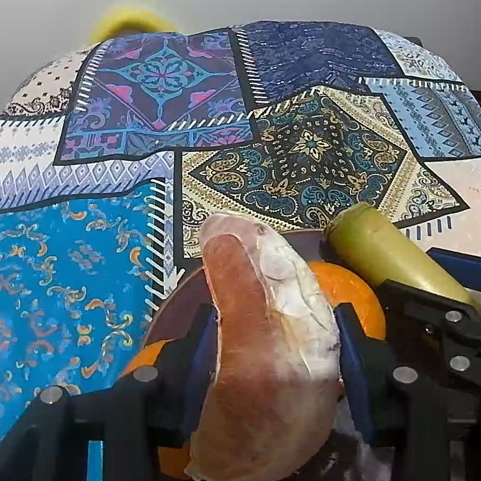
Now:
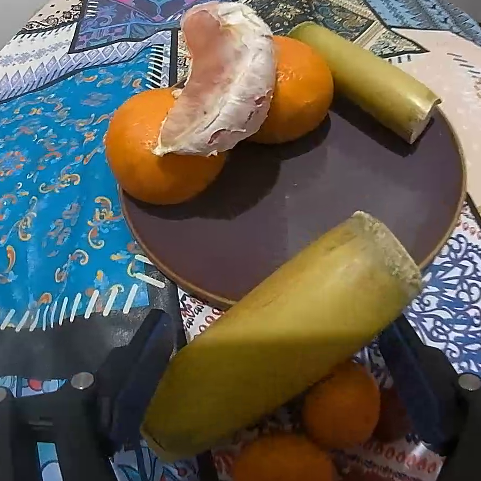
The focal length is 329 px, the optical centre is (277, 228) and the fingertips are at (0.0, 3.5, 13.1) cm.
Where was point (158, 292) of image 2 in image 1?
out of view
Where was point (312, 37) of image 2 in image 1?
[358, 242]
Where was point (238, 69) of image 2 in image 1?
[297, 411]
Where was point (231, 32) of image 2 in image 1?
[284, 328]
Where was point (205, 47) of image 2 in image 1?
[241, 320]
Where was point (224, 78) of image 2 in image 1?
[278, 415]
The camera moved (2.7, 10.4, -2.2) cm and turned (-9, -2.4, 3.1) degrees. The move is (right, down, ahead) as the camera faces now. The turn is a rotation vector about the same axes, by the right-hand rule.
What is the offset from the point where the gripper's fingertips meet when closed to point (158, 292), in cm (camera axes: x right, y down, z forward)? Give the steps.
Same point in image 1: out of view, so can't triangulate
Depth ≈ 14.1 cm
Right of the camera ≈ -5.4 cm
Down from the camera ≈ 2.9 cm
From the fingertips = (right, down, depth) − fingertips = (-5.4, 2.9, 14.1) − (0.0, 3.5, 13.1) = (-5.4, -0.6, 1.0) cm
Would the fingertips close on that exact spot? no
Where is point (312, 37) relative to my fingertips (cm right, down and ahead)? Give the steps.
Same point in image 1: (358, 242)
Lens distortion: too large to triangulate
Depth ≈ 18.2 cm
Right of the camera ≈ 2.2 cm
Down from the camera ≈ -12.1 cm
From the fingertips = (right, down, depth) − fingertips = (2.2, -12.1, 18.2) − (0.0, 3.5, 13.1) = (2.2, -15.6, 5.1) cm
Would the fingertips close on that exact spot? no
